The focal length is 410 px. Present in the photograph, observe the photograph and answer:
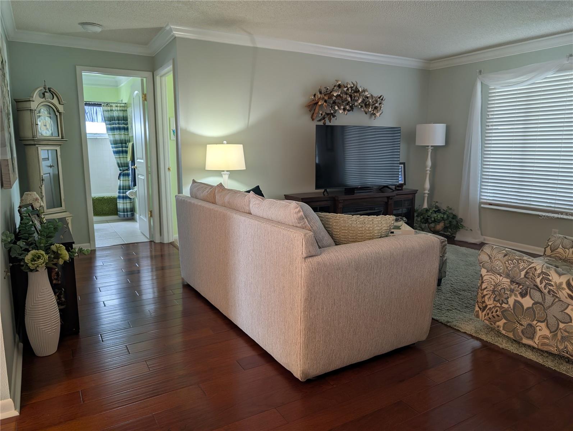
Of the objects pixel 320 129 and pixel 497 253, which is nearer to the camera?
pixel 497 253

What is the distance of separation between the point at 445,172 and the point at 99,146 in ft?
19.8

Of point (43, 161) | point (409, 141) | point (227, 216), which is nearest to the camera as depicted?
point (227, 216)

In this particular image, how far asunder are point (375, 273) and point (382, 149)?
3.40 meters

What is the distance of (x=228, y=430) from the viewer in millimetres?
1765

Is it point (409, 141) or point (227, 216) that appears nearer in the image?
point (227, 216)

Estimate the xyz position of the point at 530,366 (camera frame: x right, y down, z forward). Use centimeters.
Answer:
(139, 86, 232)

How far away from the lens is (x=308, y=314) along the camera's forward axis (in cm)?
201

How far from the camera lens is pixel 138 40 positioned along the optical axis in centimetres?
457

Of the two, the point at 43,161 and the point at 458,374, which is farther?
the point at 43,161

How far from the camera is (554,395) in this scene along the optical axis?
2.04 metres

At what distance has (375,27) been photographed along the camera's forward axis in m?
4.09

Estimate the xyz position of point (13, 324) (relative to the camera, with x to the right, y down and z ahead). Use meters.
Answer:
(-1.53, 0.61, 2.28)

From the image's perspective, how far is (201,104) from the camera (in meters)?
4.31

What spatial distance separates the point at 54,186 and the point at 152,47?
193 cm

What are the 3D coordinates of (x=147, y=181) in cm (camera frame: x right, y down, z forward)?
(-180, -44, 526)

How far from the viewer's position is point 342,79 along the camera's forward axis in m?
5.16

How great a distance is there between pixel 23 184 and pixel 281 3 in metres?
3.26

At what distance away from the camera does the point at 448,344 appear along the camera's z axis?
2.56 meters

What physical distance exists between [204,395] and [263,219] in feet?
3.20

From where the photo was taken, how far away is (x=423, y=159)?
601 centimetres

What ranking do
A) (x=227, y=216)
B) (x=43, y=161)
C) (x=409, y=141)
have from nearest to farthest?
(x=227, y=216) → (x=43, y=161) → (x=409, y=141)

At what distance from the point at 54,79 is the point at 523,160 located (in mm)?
5429
